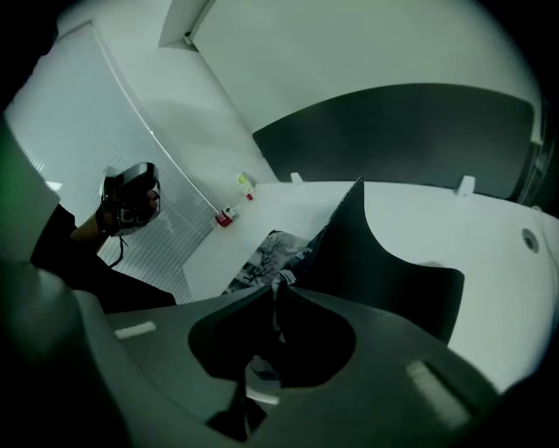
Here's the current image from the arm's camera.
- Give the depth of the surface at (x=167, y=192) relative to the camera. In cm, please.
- approx. 47.0 centimetres
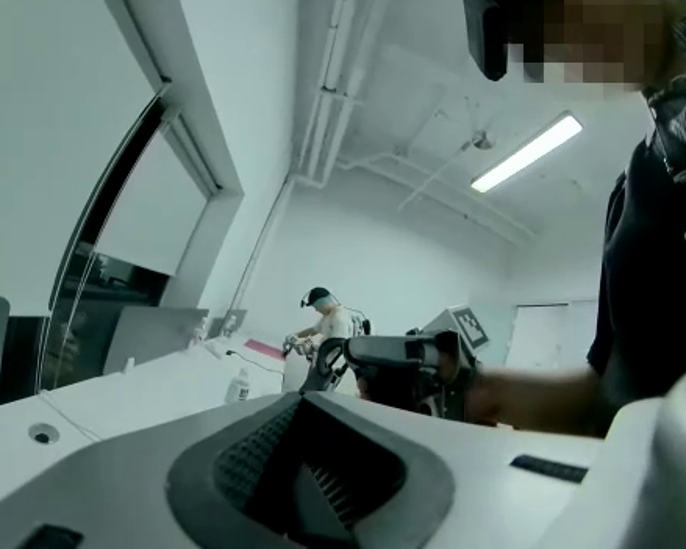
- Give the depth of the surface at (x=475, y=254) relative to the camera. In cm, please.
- approx. 345.6 centimetres
